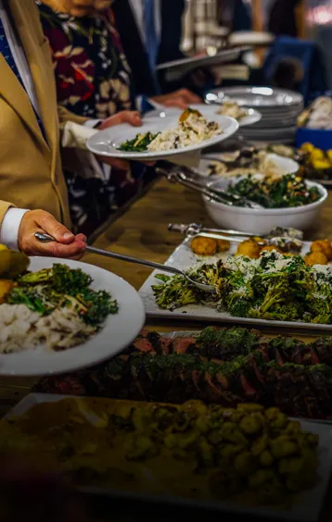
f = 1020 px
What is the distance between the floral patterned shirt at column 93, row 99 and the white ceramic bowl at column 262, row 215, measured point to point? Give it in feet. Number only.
2.0
